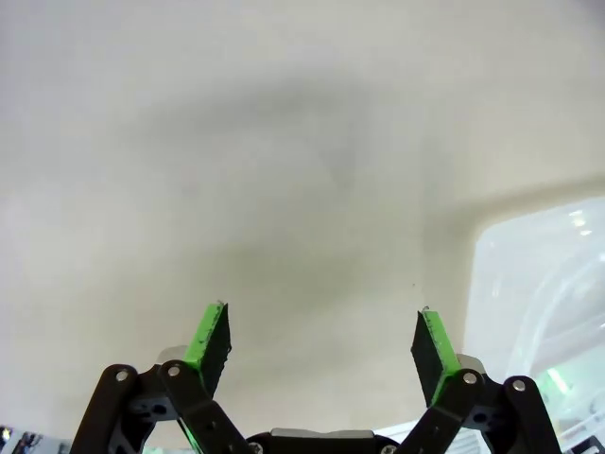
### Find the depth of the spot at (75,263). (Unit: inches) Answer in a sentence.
The spot at (75,263) sits 8 in from the camera.

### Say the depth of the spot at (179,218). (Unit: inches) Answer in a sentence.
Along the camera's viewing axis, the spot at (179,218) is 8 in out.

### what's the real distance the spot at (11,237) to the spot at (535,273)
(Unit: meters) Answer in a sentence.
The spot at (11,237) and the spot at (535,273) sit about 0.41 m from each other.

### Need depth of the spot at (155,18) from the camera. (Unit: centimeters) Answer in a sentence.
In this image, the depth of the spot at (155,18) is roughly 15 cm.

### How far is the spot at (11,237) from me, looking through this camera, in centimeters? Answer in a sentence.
In camera coordinates, the spot at (11,237) has a depth of 20 cm.

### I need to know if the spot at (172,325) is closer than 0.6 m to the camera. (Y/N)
Y

